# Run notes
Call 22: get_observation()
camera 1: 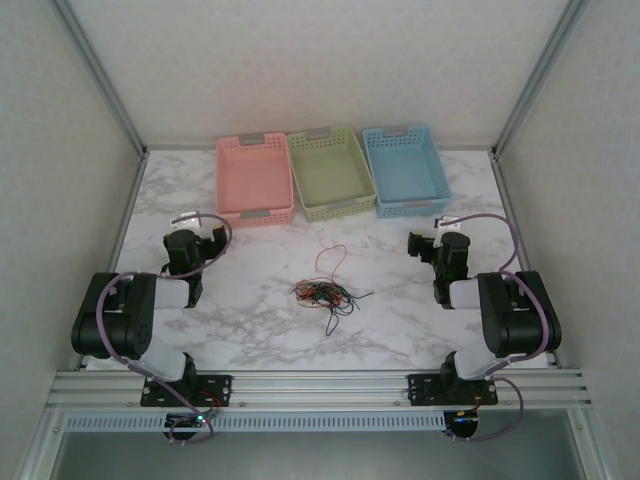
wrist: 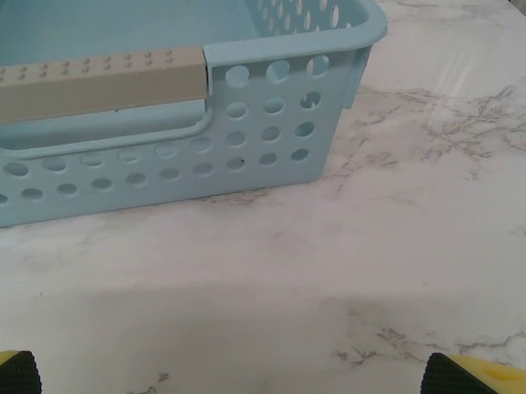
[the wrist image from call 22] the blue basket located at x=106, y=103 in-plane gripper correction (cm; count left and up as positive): (4.1, 4.9)
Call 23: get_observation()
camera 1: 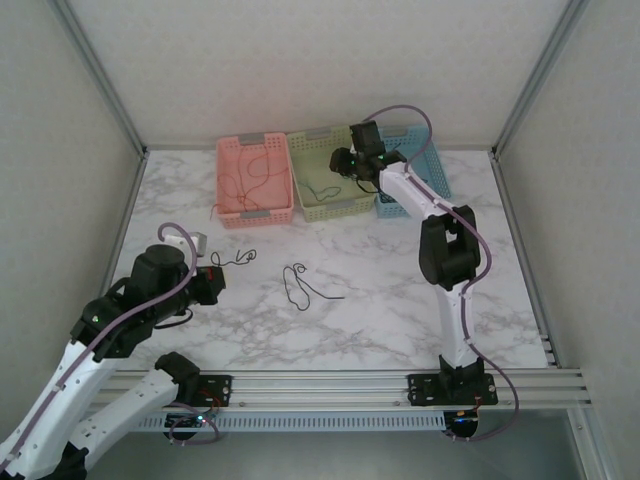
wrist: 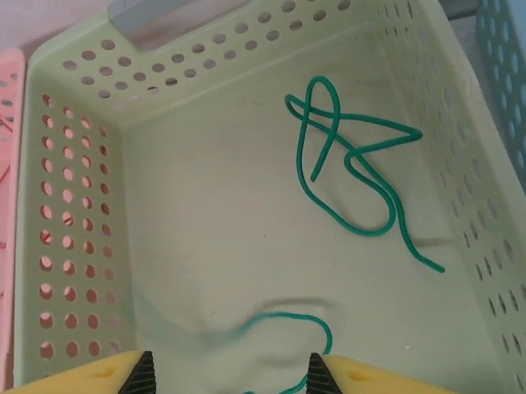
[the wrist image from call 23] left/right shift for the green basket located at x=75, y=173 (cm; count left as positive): 9.8
